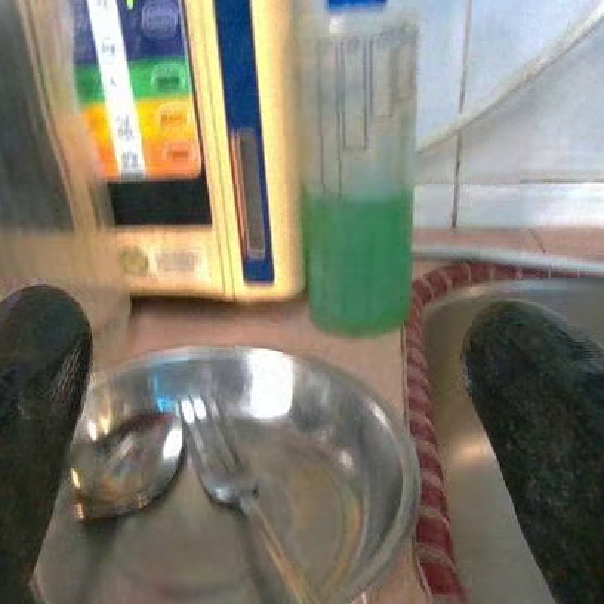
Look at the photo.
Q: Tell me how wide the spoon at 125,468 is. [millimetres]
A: Maybe 49 millimetres.
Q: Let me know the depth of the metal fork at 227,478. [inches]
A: Roughly 9.6 inches from the viewpoint.
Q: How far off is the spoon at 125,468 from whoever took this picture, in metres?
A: It's 0.242 metres away.
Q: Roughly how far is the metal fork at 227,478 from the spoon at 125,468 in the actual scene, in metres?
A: It comes to 0.042 metres.
